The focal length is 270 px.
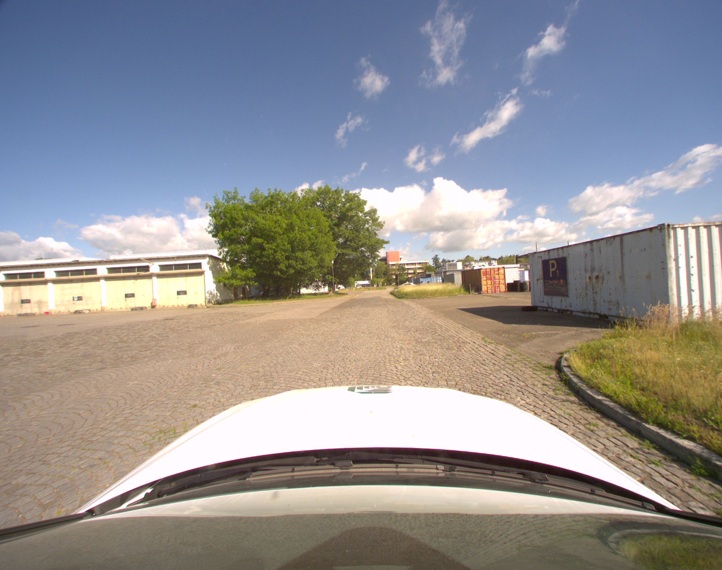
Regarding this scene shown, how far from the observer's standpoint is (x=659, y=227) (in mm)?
6699

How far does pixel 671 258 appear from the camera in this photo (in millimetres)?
6650

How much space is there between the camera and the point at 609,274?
327 inches

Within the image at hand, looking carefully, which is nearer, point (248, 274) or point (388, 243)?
point (248, 274)

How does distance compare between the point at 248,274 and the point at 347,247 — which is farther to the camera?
the point at 347,247

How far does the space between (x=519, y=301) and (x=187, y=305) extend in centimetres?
3227

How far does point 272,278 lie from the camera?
32.9 metres

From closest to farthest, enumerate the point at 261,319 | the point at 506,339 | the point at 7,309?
1. the point at 506,339
2. the point at 261,319
3. the point at 7,309

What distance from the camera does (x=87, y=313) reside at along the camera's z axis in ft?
91.7

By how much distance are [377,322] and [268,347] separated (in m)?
4.90

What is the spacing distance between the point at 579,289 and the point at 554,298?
4.73 feet

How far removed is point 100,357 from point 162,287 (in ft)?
91.7

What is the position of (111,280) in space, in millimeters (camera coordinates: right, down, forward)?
(-28553, -290, 30316)

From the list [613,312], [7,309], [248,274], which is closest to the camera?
[613,312]

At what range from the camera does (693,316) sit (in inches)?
252

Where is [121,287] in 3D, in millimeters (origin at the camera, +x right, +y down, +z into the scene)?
(-27412, 474, 30225)

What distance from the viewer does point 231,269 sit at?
97.2ft

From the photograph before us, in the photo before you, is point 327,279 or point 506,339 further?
point 327,279

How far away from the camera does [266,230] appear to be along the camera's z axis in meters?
28.1

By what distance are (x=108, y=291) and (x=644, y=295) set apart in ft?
141

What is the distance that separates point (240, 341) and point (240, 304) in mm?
23627

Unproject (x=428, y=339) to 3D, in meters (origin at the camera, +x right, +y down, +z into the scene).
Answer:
(1.72, 1.52, 7.46)

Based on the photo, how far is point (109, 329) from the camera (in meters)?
13.2
